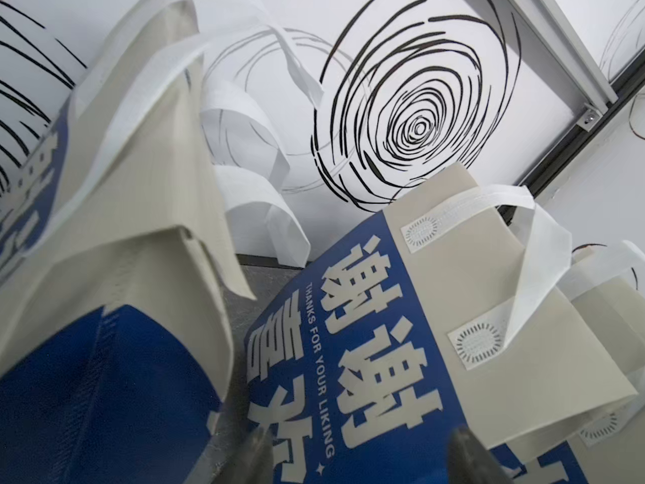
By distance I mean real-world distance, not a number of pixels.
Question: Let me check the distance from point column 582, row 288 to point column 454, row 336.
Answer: roughly 5.6 inches

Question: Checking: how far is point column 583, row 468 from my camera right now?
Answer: roughly 7.9 inches

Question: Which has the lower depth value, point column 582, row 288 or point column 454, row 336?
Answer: point column 454, row 336

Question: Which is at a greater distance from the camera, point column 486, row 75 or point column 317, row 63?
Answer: point column 486, row 75

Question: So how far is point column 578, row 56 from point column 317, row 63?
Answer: roughly 14.0 inches

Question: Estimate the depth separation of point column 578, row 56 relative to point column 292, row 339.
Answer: roughly 5.5 inches

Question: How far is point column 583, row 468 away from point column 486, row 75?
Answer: roughly 17.3 inches

